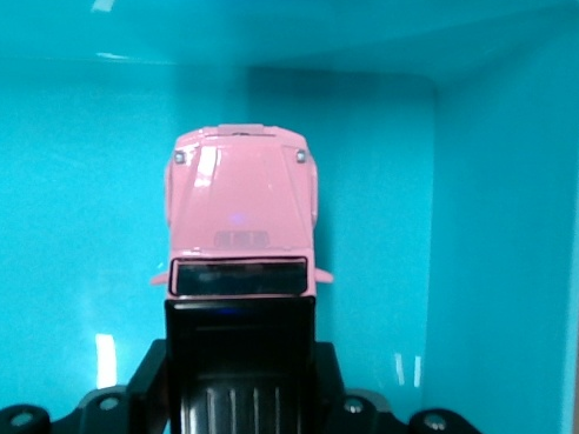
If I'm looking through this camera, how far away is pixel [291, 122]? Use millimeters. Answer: Estimated at 252mm.
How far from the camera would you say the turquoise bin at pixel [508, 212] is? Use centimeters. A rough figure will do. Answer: About 21cm.
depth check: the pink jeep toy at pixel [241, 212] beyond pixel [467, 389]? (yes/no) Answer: No
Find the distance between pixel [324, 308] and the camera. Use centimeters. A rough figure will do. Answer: 27cm or so.
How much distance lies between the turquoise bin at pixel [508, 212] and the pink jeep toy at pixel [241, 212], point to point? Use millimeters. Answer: Estimated: 134mm.
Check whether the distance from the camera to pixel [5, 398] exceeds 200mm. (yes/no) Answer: Yes
